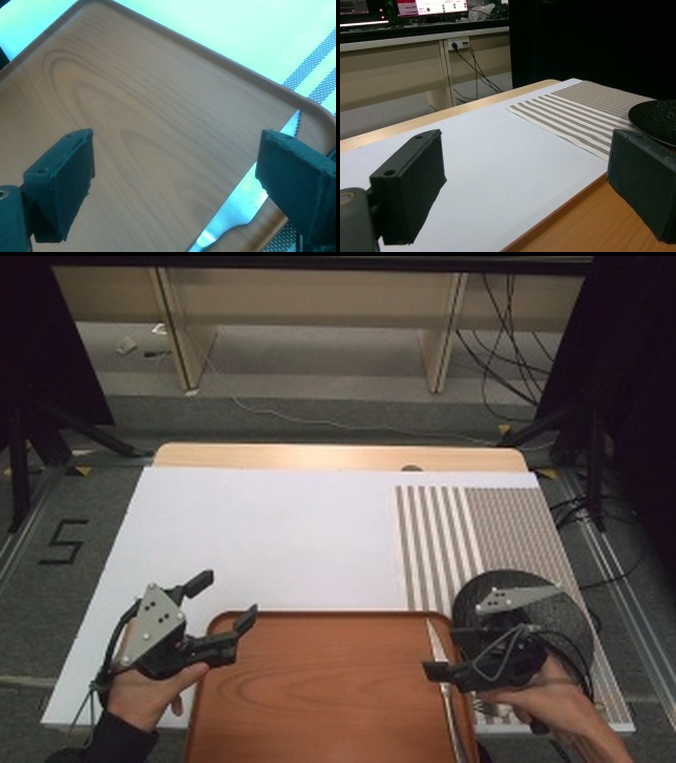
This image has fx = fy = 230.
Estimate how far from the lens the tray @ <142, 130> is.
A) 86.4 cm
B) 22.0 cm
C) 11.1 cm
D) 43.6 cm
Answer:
B
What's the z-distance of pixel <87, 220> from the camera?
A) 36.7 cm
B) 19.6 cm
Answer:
B
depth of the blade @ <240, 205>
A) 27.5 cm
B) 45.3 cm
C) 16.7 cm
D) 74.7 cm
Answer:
C
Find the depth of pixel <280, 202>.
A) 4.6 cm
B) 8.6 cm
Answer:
B
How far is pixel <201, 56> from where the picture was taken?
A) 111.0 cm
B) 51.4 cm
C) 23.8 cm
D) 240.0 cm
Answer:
C
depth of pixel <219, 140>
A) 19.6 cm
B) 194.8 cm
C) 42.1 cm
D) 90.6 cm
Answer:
A
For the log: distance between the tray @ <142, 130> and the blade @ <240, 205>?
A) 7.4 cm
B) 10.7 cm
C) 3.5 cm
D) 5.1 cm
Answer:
B
